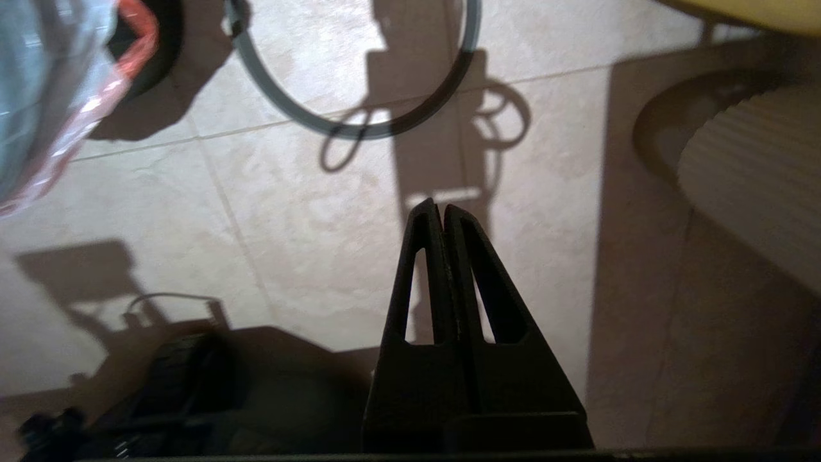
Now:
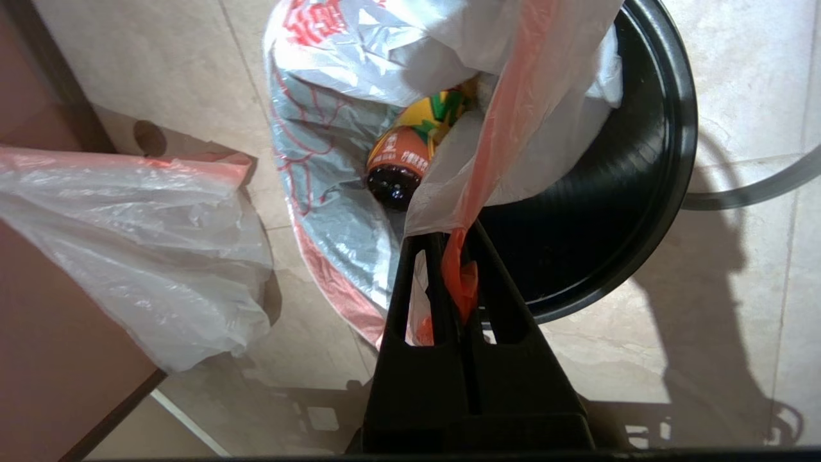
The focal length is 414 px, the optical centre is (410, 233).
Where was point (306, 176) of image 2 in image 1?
out of view
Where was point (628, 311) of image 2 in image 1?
[348, 256]
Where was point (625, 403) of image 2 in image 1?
[365, 350]
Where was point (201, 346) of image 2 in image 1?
out of view
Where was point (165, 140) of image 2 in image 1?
out of view
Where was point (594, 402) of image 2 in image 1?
[339, 353]
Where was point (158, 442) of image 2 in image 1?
out of view
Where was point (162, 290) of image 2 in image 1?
out of view
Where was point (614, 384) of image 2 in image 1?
[352, 331]
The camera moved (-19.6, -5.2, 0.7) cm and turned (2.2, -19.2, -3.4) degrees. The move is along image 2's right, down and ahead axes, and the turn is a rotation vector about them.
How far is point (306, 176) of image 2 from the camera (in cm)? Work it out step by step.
Match in image 1: out of view, so can't triangulate
Depth: about 30.3 cm
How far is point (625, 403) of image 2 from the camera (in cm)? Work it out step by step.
Match in image 1: (365, 350)
Lens distortion: small
Corrected for the turn = (365, 350) rotated by (-2.2, 19.2, 3.4) degrees = (498, 371)
Disparity in x = 498 - 625 = -127 px
Pixels from centre = 498 - 410 = 88 px
Depth = (focal length * move right - pixels from centre * move ahead) / disparity = (414 * (-19.6) - 88 * 0.7) / (-127) = (-8114.4 - 61.6) / (-127) = -8176 / (-127) = 64.4 cm
